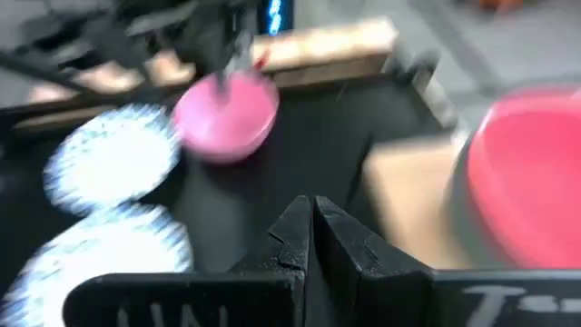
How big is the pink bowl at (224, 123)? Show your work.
Real size: about 15.5 cm
Edge pixels: (196, 153), (256, 75)
Size in the image = sqrt((256 - 196)^2 + (153 - 75)^2) = 98 px
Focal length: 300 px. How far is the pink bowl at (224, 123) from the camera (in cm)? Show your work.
Depth = focal length * real size / size in the image = 300 * 15.5 / 98 = 47.4 cm
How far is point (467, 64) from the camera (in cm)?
180.0
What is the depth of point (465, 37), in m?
1.947
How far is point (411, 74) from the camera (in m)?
0.555
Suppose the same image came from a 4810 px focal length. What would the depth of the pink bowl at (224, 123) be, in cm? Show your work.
Depth = focal length * real size / size in the image = 4810 * 15.5 / 98 = 760.8 cm
